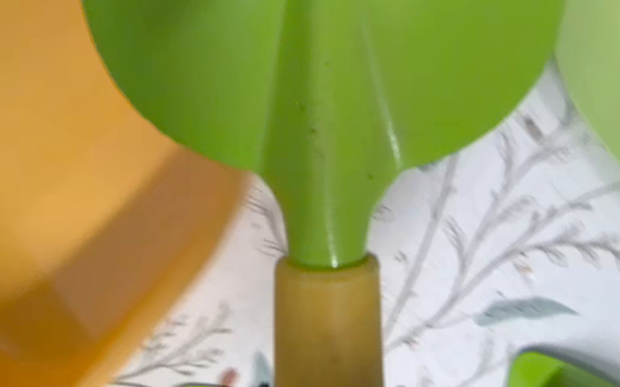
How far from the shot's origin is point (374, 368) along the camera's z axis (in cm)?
7.6

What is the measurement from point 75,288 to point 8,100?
7.4 cm

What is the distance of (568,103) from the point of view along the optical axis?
0.18m

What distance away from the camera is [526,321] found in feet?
0.61

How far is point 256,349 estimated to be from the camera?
7.91 inches

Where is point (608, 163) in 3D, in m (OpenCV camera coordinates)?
(0.108, -0.010, 0.178)

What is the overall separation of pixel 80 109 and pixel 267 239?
0.287 feet

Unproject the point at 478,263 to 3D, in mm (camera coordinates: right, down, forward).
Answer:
(62, 23, 187)

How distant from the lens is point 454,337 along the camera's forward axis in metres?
0.19

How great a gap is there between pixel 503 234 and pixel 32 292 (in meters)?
0.18

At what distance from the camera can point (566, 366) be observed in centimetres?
18.1

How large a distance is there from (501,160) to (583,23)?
0.06 metres

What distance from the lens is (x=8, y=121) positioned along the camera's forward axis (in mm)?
208

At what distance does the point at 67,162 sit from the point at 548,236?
183 millimetres

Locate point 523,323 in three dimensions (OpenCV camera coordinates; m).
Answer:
(0.077, 0.043, 0.186)

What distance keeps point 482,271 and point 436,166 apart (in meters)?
0.04

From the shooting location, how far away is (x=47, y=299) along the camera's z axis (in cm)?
20.9

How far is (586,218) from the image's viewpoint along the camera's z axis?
0.18 meters
